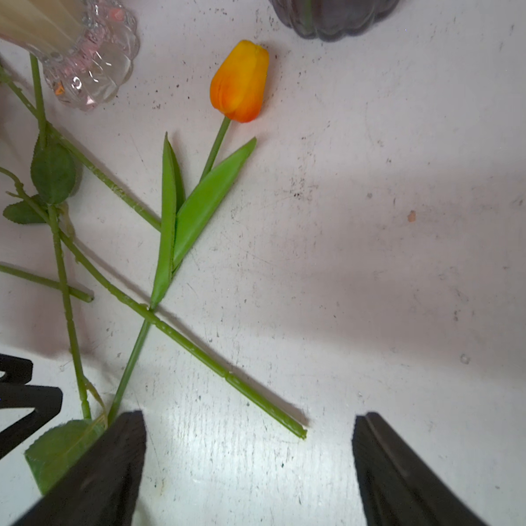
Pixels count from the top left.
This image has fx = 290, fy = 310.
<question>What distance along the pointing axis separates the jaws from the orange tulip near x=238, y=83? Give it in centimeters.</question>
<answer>That'd be 15.0 cm.</answer>
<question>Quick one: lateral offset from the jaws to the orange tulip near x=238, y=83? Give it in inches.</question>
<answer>It comes to 0.5 in to the left.</answer>
